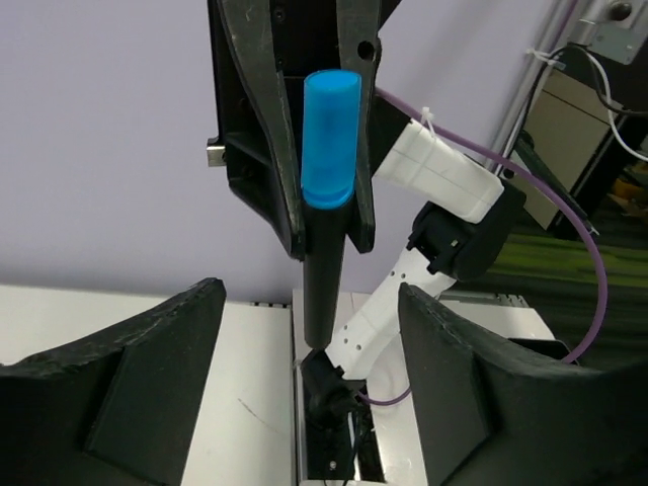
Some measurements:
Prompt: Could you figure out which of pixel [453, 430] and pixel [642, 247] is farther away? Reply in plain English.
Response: Pixel [642, 247] is further away.

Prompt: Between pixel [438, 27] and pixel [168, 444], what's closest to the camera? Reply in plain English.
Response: Pixel [168, 444].

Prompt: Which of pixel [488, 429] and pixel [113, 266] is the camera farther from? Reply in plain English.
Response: I think pixel [113, 266].

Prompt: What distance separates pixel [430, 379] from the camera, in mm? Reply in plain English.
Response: 106 millimeters from the camera.

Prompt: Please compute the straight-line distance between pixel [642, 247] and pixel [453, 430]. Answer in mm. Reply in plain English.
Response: 4187 millimeters

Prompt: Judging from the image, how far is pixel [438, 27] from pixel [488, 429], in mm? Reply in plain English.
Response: Around 624 millimeters.

